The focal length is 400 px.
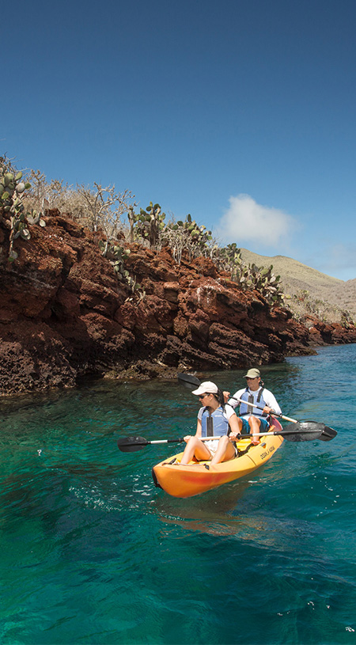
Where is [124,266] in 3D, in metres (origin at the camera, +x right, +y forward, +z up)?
(-2.23, 16.56, 2.35)

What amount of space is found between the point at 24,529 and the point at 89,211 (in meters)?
17.4

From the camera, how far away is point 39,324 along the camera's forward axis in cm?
1295

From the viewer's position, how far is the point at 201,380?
14984 millimetres

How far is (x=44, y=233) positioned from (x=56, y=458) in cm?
853

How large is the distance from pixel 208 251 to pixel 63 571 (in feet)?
67.7

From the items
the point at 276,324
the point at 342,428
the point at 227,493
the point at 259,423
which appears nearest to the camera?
the point at 227,493

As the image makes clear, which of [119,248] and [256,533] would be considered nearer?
[256,533]

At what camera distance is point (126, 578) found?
3.84 meters

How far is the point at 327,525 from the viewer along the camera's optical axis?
490 centimetres

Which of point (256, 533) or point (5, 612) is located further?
point (256, 533)

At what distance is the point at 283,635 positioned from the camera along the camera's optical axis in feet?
10.4

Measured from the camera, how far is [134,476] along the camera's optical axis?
21.1ft

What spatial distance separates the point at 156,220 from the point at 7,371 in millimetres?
10843

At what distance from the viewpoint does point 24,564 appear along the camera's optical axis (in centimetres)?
407

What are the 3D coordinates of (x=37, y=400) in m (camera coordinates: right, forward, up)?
(-3.92, 11.08, -2.17)

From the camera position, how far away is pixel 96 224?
1675 cm

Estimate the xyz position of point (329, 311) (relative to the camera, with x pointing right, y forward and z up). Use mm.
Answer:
(19622, 51375, 1434)

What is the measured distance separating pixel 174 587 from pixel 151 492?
2.11 meters

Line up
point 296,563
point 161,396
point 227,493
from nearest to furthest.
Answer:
point 296,563 < point 227,493 < point 161,396

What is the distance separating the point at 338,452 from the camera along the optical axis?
24.7 ft

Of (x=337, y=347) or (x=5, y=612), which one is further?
(x=337, y=347)

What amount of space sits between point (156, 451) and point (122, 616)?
4293 mm
